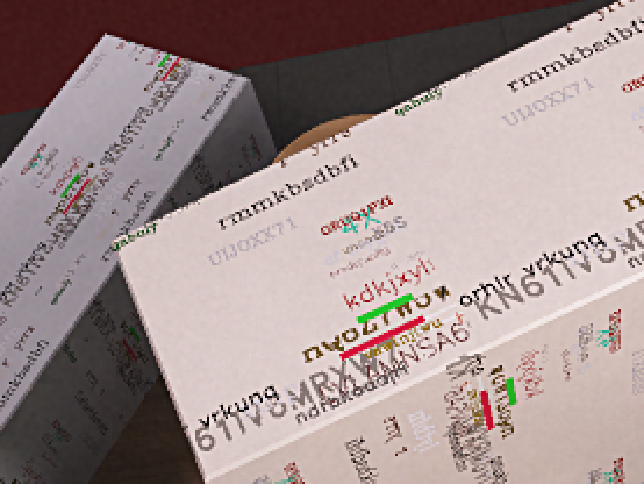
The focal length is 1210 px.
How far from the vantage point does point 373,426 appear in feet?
0.802

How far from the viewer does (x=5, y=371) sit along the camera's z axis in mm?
414

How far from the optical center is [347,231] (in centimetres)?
25.9

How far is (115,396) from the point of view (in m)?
0.458

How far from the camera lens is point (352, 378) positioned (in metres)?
0.240

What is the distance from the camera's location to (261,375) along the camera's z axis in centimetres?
24.4
